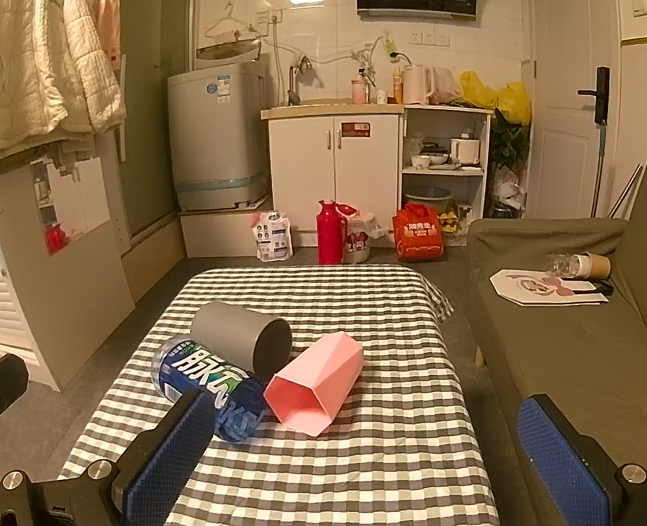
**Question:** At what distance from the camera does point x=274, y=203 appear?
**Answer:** 2.02 m.

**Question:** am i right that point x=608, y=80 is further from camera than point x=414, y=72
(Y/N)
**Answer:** N.

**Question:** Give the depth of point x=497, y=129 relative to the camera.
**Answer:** 1.79 m.

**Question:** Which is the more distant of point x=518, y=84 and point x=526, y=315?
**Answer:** Point x=518, y=84.

